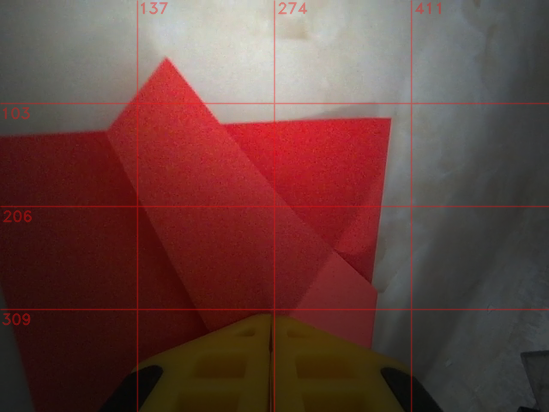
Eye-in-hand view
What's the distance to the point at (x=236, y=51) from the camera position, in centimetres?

Approx. 7.1 cm.

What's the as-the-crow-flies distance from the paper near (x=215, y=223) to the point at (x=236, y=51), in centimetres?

Approx. 3.7 cm.

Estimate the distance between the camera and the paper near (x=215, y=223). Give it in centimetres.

Approx. 7.4 cm.

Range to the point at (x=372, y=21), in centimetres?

Approx. 9.2 cm.

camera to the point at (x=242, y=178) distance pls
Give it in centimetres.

Approx. 7.5 cm.

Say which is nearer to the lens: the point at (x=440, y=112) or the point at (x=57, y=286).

The point at (x=57, y=286).

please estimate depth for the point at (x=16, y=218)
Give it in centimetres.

Approx. 5.4 cm.

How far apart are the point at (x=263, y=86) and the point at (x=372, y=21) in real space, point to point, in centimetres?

Approx. 4.1 cm.

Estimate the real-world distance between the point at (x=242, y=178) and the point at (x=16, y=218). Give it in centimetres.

Approx. 4.1 cm.

